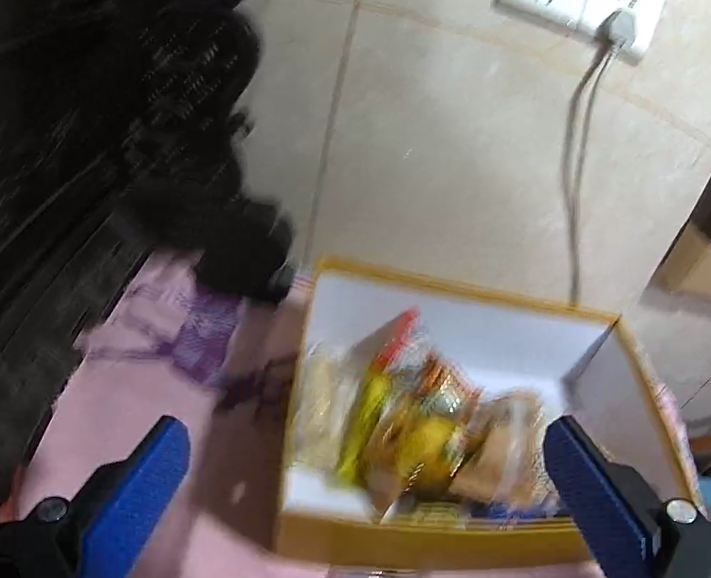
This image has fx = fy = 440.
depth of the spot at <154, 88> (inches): 13.5
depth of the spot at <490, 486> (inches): 11.3
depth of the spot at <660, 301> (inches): 21.5
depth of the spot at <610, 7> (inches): 12.5
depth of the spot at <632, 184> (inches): 17.4
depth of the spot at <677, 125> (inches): 15.2
